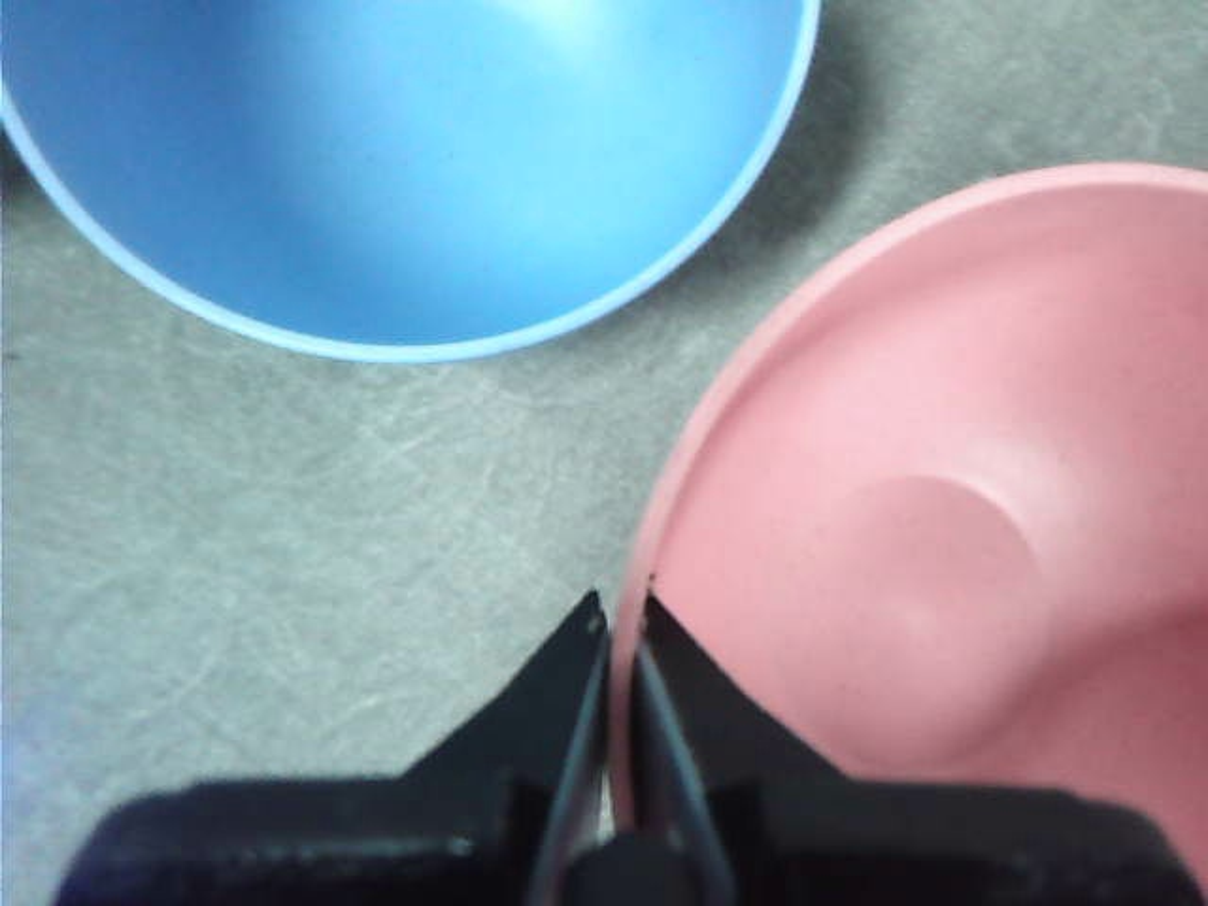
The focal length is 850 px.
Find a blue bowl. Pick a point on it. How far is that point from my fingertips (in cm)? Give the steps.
Where the fingertips would meet: pixel (618, 614), depth ~ 13.4 cm
Blue bowl: pixel (374, 180), depth ~ 19.9 cm
Forward = object depth - fingertip depth = 19.9 - 13.4 = 6.5 cm
Right of the fingertips ~ -5.7 cm
Down from the fingertips ~ -8.9 cm
Distance = sqrt(forward**2 + right**2 + down**2) = sqrt(6.5**2 + (-5.7)**2 + (-8.9)**2) = 12.4 cm
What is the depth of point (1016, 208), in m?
0.122
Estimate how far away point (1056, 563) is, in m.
0.183
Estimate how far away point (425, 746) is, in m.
0.208
